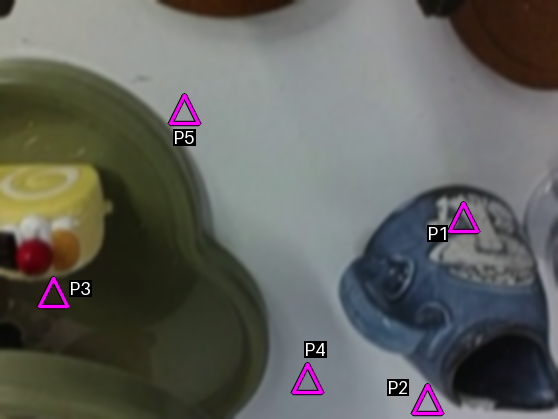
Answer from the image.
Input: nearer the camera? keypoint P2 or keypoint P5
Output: Keypoint P5
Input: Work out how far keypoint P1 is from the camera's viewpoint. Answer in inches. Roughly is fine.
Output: 11 inches
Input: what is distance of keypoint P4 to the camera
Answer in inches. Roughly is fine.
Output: 14 inches
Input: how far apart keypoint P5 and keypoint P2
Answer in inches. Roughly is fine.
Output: 10 inches
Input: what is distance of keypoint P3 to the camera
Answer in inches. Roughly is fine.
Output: 11 inches
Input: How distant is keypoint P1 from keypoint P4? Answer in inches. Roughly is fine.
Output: 6 inches
